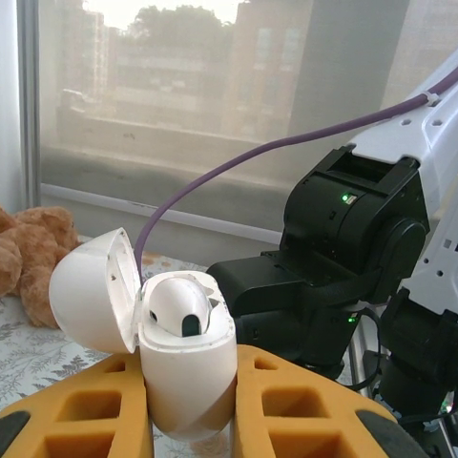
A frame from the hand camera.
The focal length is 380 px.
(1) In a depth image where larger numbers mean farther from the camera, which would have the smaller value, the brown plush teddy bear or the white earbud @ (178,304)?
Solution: The white earbud.
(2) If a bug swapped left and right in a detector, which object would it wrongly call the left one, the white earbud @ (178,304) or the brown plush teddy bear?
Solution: The white earbud.
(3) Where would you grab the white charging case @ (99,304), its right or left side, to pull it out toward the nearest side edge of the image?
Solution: Left.
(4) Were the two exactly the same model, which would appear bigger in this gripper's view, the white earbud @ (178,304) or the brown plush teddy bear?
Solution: The white earbud.
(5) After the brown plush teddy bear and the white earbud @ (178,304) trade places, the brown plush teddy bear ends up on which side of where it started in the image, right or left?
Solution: Right.
